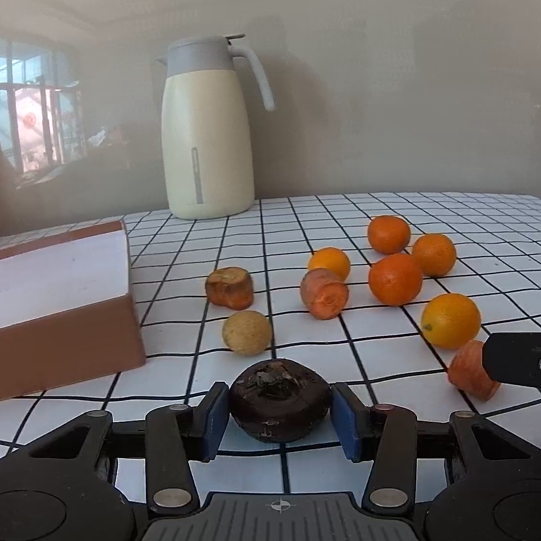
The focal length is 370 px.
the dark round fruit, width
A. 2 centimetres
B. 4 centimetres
B.
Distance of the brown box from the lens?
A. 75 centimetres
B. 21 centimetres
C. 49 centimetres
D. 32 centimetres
D.
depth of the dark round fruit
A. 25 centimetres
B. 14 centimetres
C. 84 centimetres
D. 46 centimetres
B.
